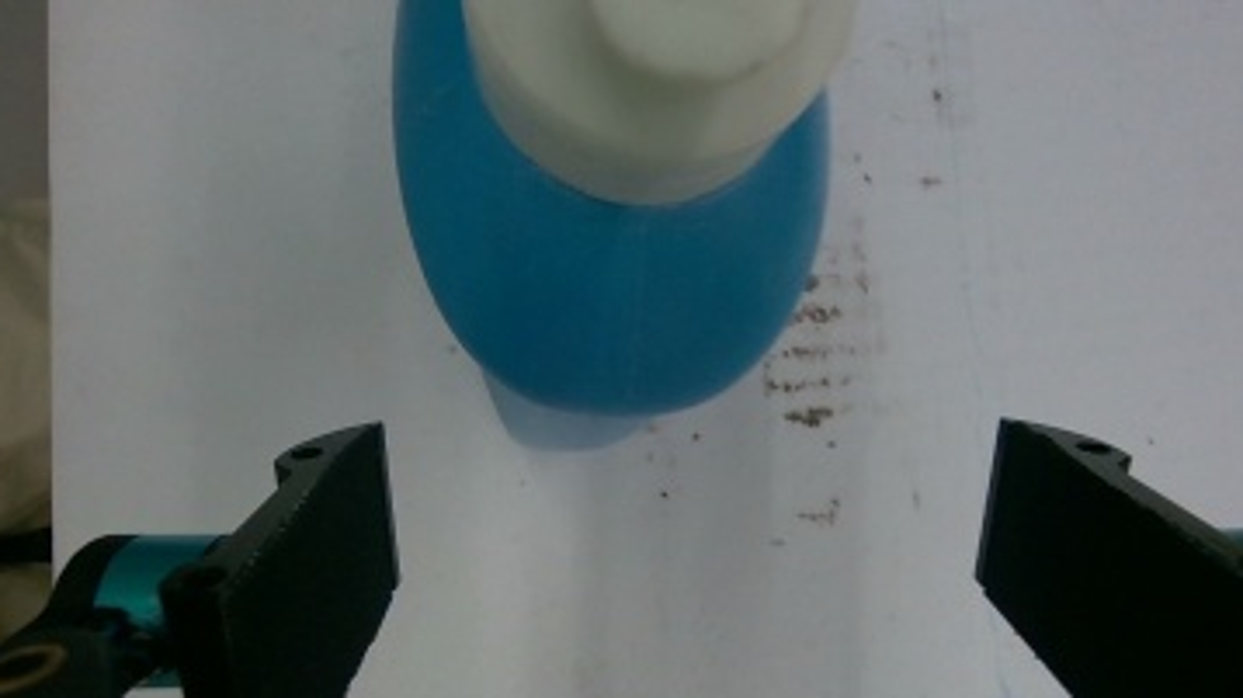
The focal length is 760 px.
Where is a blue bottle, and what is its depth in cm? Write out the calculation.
Location: (616, 296)
Edges: (401, 171), (803, 283)
Size in the image = sqrt((803 - 401)**2 + (283 - 171)**2) = 417 px
Physical size ~ 4.7 cm
Distance from the camera = focal length * physical size / size in the image = 760 * 4.7 / 417 = 8.6 cm
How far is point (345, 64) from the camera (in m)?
0.24
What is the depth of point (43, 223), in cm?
35.9
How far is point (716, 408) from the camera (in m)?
0.25
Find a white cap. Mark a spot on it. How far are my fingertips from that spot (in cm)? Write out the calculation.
Where the fingertips would meet: pixel (666, 459), depth ~ 11.2 cm
White cap: pixel (647, 92), depth ~ 5.3 cm
Ahead = object depth - fingertip depth = 5.3 - 11.2 = -5.9 cm
Right of the fingertips ~ -0.6 cm
Down from the fingertips ~ -2.9 cm
Straight-line distance = sqrt(ahead**2 + right**2 + down**2) = sqrt((-5.9)**2 + (-0.6)**2 + (-2.9)**2) = 6.6 cm
